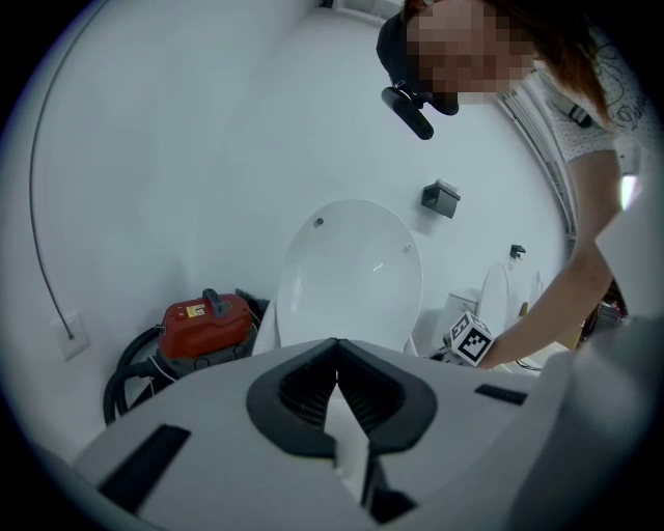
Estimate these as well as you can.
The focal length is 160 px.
Does the red vacuum at column 204, row 324 lie farther from the camera than the spot at pixel column 215, row 224?
A. Yes
B. No
B. No
What distance is the lid at column 353, row 275 from the camera at?
A. 131 millimeters
B. 188 millimeters
C. 269 millimeters
D. 386 millimeters
D. 386 millimeters
How far does the spot at pixel column 219, row 180 lie from the point of view of this shot?
A. 344 millimeters
B. 206 millimeters
C. 574 millimeters
C. 574 millimeters
What's the z-distance of the spot at pixel column 393, row 245 from the camera?
A. 224 millimeters
B. 409 millimeters
C. 123 millimeters
B. 409 millimeters
Depth of the spot at pixel column 344, row 360 from the viewer?
A. 62 millimeters
B. 41 millimeters
C. 138 millimeters
D. 92 millimeters
D. 92 millimeters
